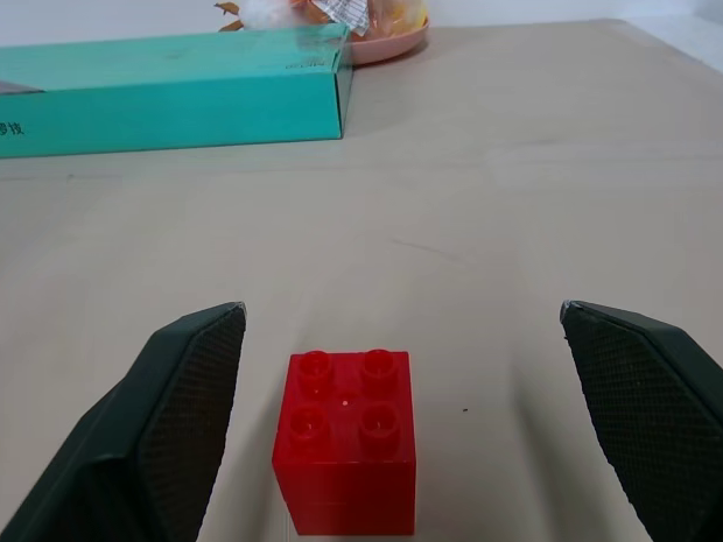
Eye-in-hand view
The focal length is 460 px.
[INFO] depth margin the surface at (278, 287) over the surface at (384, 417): 9.4 cm
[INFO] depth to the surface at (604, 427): 8.6 cm
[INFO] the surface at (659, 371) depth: 6.9 cm
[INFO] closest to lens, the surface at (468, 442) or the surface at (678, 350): the surface at (678, 350)
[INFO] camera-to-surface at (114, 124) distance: 30.8 cm
